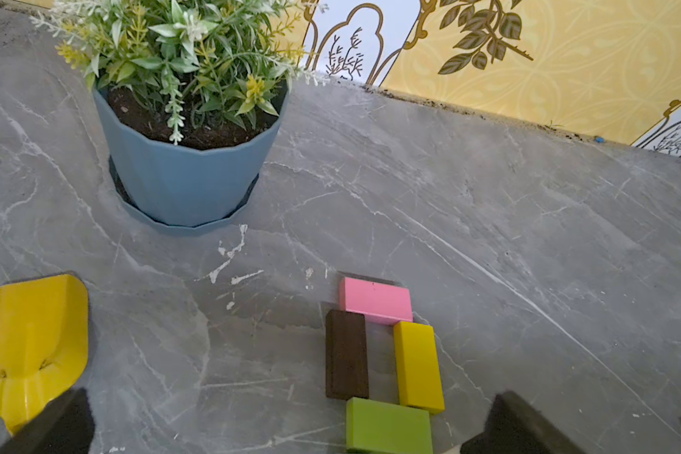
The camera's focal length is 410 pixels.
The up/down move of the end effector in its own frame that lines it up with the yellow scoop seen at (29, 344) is 11.3 cm down.
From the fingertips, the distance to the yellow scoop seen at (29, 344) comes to 23.0 cm.
